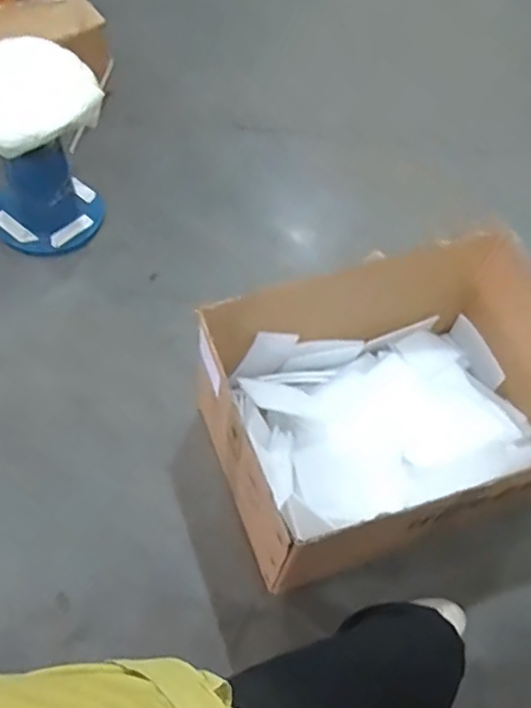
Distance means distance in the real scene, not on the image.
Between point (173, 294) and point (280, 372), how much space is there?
31.6 centimetres

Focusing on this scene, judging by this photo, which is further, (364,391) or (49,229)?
(49,229)

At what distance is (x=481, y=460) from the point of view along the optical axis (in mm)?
955

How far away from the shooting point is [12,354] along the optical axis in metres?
1.144

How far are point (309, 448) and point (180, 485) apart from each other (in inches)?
9.01

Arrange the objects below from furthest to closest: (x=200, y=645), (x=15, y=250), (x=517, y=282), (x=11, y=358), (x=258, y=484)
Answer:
(x=15, y=250) → (x=11, y=358) → (x=517, y=282) → (x=200, y=645) → (x=258, y=484)

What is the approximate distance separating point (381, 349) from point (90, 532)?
0.600 meters

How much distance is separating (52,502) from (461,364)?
77.1 cm

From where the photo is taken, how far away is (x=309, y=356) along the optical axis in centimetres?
104.5

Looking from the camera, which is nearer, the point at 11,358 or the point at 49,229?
the point at 11,358

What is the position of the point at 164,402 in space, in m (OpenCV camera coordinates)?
(-0.186, 0.096, 1.080)

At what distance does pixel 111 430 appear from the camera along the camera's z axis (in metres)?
1.065

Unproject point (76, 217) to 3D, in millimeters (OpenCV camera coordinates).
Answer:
(-401, -277, 1294)

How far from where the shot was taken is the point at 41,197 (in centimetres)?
124.5

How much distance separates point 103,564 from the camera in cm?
92.5

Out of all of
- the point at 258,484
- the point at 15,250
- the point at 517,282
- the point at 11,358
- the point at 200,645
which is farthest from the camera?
the point at 15,250

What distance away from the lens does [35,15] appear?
1.445 meters

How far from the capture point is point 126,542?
3.098 feet

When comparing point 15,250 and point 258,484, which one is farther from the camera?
point 15,250

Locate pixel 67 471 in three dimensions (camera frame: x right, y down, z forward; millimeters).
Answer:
(-355, 214, 1028)

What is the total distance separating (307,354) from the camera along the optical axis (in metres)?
1.041

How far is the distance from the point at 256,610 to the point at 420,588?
10.37 inches

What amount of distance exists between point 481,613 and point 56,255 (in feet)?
3.543
